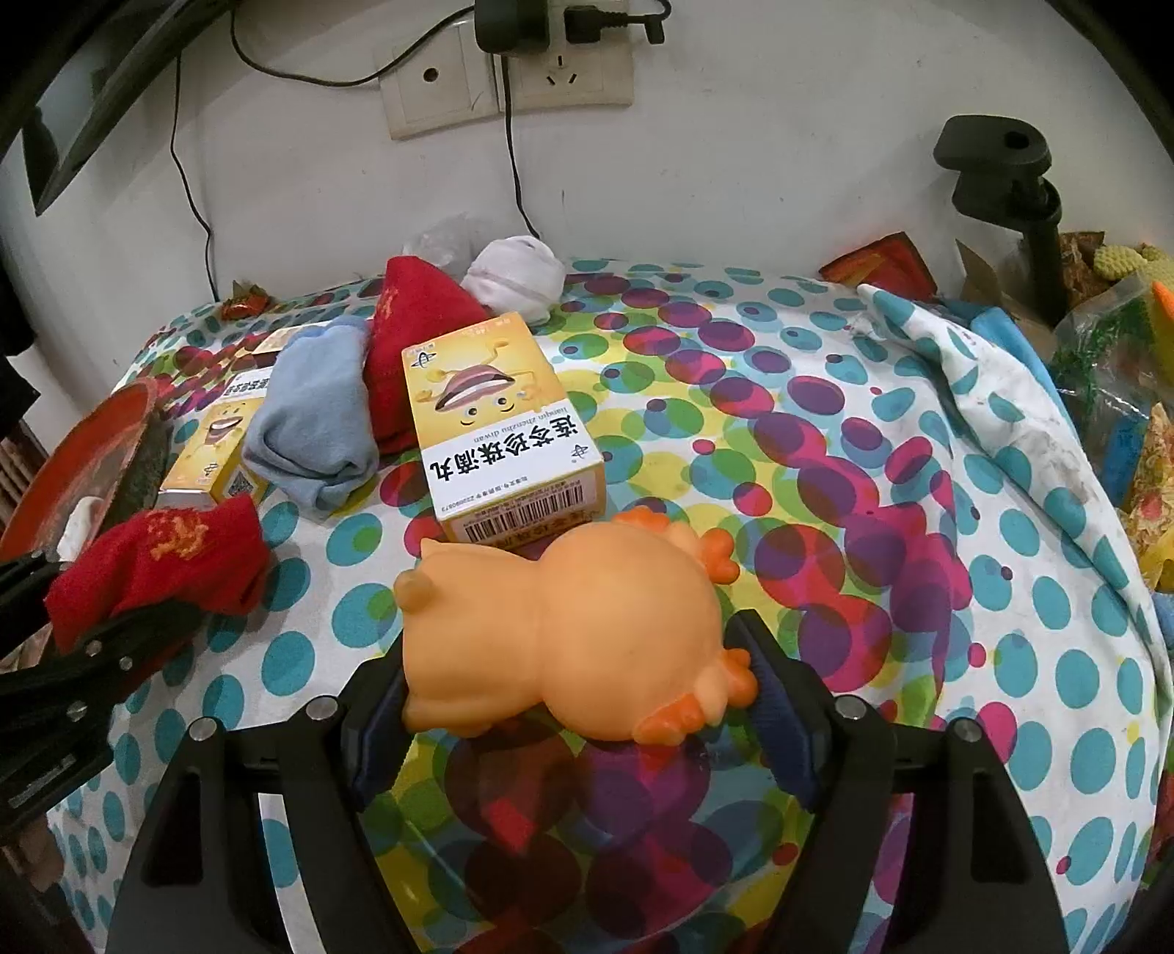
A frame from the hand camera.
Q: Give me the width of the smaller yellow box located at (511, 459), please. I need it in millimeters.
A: 49 millimeters
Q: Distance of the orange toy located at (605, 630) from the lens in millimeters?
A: 82 millimeters
